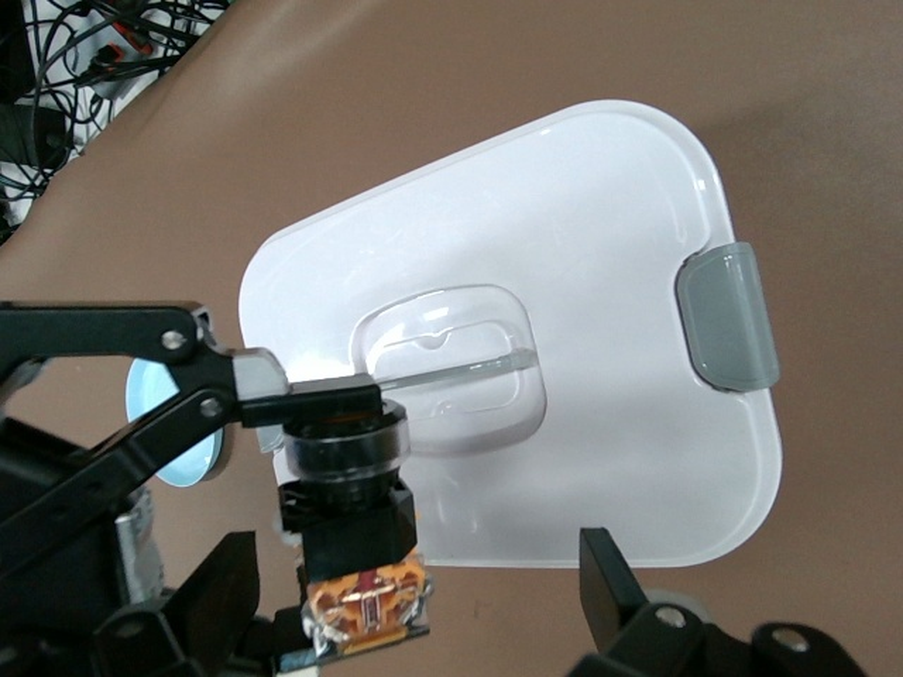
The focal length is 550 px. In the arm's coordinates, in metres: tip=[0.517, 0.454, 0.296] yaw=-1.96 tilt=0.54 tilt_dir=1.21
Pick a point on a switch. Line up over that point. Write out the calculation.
Switch: at (368, 604)
Where the gripper would land: (418, 539)
Gap right in the picture ≈ -0.001 m
Gap up in the picture ≈ -0.008 m
Picture right, in the arm's axes = (cos(yaw), sin(yaw)) = (cos(-1.96), sin(-1.96)) = (-0.379, -0.925)
Picture up, in the arm's axes = (-sin(yaw), cos(yaw)) = (0.925, -0.379)
Move = gap right * picture right + gap up * picture up = -0.001 * (-0.379, -0.925) + (-0.008) * (0.925, -0.379) = (-0.007, 0.004) m
Target = tip + move = (0.517, 0.454) + (-0.007, 0.004) = (0.510, 0.458) m
Length of the move = sqrt((-0.007)^2 + 0.004^2) = 0.008 m
Lined up to begin with (within 0.02 m)? 0.008 < 0.02, so yes
